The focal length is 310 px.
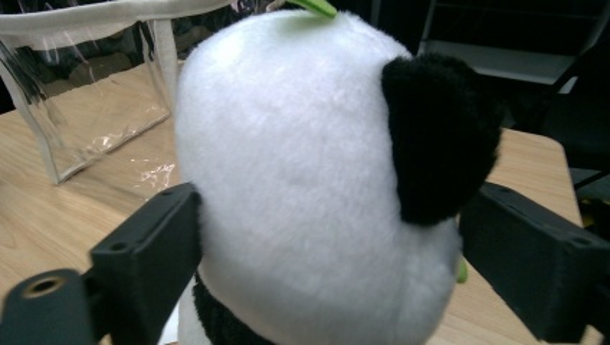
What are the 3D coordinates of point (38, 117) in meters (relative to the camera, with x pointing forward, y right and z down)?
(0.332, -0.285, -0.059)

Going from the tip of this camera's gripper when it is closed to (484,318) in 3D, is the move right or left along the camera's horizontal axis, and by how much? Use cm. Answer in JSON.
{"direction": "right", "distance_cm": 13.1}

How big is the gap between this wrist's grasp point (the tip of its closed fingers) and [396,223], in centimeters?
4.2

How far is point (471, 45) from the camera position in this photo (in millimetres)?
1841

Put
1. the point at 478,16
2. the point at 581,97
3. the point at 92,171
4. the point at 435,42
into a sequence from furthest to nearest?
the point at 435,42
the point at 478,16
the point at 581,97
the point at 92,171

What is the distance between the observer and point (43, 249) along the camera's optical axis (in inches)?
11.47

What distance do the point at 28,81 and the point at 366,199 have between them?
1.243 ft

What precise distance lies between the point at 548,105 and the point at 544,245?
3.702 ft

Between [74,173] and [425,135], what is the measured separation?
0.44 meters

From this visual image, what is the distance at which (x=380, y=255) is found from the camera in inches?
2.79

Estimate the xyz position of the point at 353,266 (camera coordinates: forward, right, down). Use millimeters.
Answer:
(70, 11, 21)

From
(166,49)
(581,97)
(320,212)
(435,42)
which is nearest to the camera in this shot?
(320,212)

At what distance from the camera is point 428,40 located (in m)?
1.85

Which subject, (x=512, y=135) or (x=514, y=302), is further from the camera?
(x=512, y=135)

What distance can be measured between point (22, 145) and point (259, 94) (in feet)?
1.71

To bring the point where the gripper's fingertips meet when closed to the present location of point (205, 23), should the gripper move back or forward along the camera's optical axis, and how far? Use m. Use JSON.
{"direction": "forward", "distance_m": 0.069}

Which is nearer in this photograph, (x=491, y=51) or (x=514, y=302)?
(x=514, y=302)

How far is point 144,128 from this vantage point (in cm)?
46.5

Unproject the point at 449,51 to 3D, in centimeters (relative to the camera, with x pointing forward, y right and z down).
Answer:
(184.0, 85.8, -71.8)

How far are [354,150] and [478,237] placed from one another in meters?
0.04

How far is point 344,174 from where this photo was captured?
7.0cm

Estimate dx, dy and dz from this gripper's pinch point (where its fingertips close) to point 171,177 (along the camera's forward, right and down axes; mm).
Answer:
(266, -169, 0)

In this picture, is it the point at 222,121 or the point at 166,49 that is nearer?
the point at 222,121

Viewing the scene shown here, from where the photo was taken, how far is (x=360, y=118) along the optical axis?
0.242 ft

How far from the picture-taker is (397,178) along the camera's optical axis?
7.3cm

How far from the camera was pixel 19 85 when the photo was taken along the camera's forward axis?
0.30m

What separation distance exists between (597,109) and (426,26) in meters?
1.04
